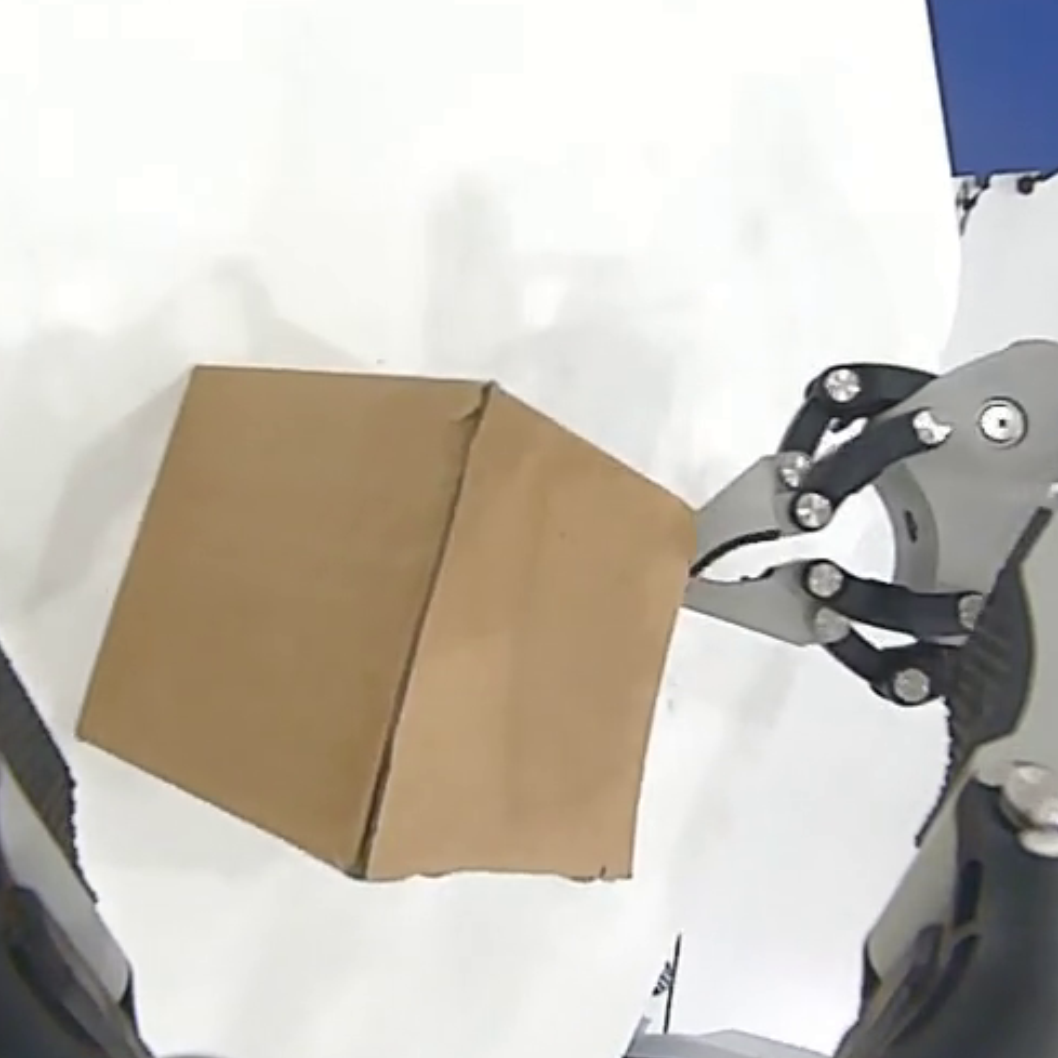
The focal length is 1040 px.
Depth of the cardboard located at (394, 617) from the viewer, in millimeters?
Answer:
164 mm
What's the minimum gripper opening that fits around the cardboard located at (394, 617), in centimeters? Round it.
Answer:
8 cm
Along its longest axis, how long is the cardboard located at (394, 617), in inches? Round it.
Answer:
4 in
